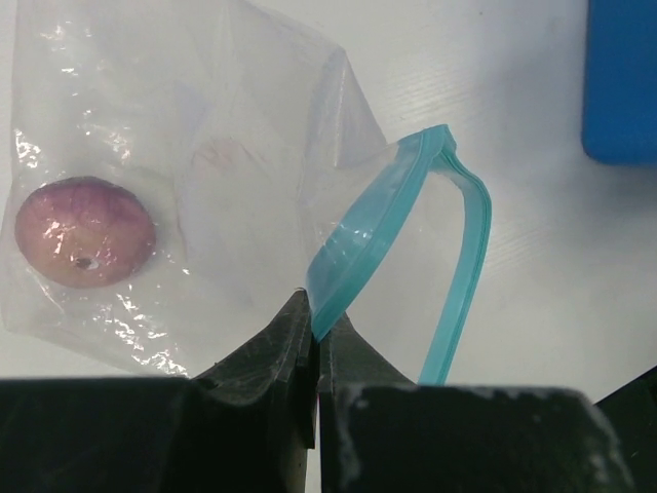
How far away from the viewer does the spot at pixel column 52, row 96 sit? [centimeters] Close to 30.0 cm.
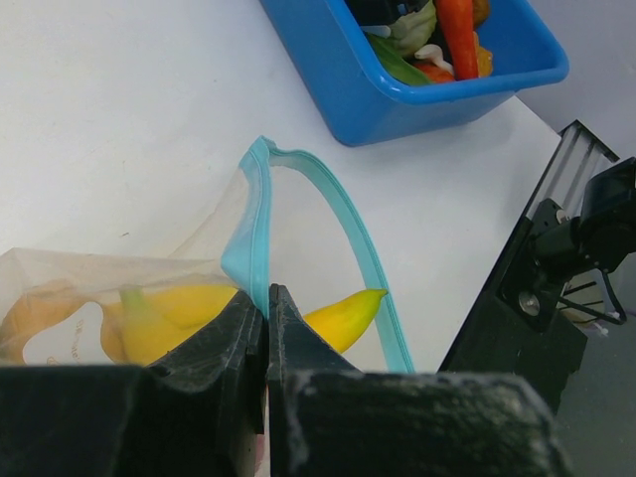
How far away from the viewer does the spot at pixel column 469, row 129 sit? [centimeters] Close to 62.0 cm.
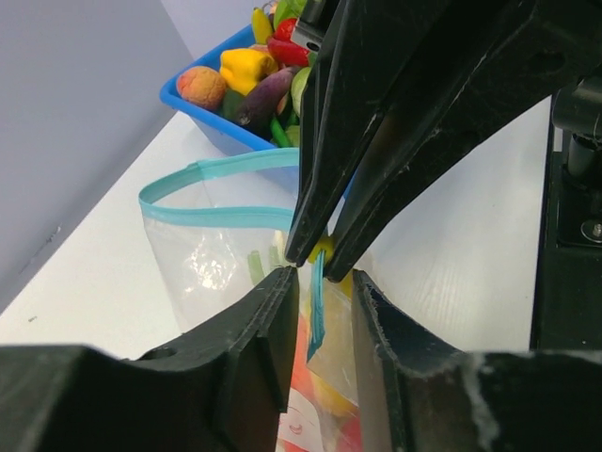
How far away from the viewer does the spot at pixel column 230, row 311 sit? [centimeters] Close to 10.4 cm.
